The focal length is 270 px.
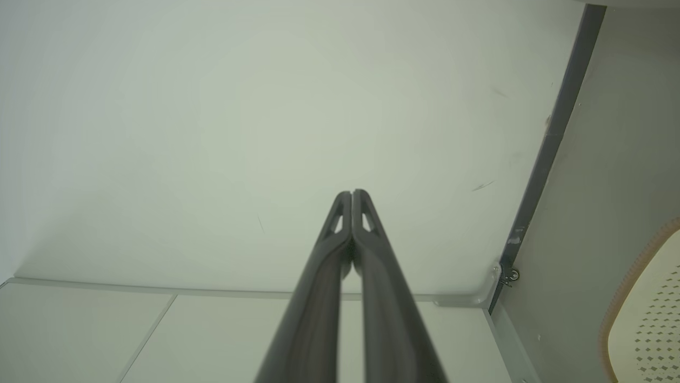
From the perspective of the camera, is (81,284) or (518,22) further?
(81,284)

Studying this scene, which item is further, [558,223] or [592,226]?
[558,223]

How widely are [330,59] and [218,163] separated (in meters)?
0.428

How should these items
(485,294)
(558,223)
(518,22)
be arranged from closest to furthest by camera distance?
1. (518,22)
2. (558,223)
3. (485,294)

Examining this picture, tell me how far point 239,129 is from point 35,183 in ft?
2.434

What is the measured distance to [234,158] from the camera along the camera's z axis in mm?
787

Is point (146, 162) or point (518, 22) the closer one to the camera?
point (518, 22)

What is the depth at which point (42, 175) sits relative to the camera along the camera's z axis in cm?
82.1

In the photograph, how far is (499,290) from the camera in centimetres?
102.1

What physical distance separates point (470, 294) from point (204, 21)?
1236 mm

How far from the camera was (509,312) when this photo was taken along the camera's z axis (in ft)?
3.197

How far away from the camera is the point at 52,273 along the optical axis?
3.589ft

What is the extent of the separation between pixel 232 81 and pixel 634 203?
36.63 inches

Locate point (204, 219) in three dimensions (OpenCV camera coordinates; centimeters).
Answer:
(-46.2, 9.5, 90.2)

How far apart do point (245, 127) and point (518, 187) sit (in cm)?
82.3

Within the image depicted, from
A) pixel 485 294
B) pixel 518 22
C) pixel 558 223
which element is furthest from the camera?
pixel 485 294

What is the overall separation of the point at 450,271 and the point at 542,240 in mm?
327

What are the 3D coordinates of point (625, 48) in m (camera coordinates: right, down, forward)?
(0.600, -0.301, 0.556)

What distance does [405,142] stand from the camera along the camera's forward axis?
762 millimetres

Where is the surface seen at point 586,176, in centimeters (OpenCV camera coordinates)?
(60.7, -3.7, 65.4)

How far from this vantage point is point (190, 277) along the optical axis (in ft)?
3.443

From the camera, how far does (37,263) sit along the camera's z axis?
3.483 ft

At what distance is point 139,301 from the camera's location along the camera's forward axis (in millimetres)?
997
